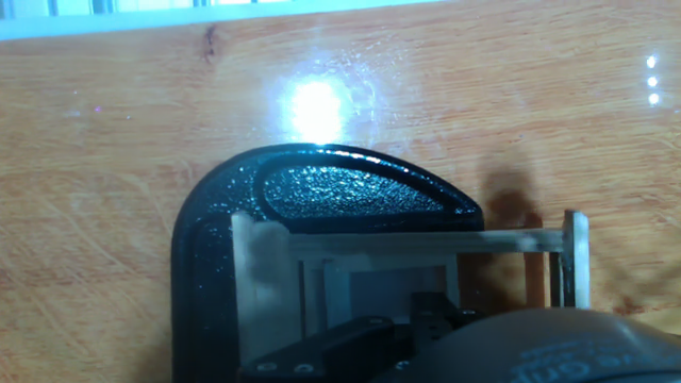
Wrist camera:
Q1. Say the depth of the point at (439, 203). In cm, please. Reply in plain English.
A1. Along the camera's viewing axis, the point at (439, 203) is 21.3cm out.

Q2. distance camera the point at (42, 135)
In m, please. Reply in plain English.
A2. The z-distance from the camera to the point at (42, 135) is 0.217m.

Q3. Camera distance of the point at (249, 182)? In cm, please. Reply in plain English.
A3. The estimated depth of the point at (249, 182) from the camera is 21.0cm.

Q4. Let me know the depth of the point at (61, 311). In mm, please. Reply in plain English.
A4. Measured from the camera, the point at (61, 311) is 221mm away.

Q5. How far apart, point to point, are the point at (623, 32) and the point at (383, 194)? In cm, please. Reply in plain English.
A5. A straight line from the point at (623, 32) to the point at (383, 194) would be 14.6cm long.

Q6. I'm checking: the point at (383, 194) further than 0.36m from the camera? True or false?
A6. false

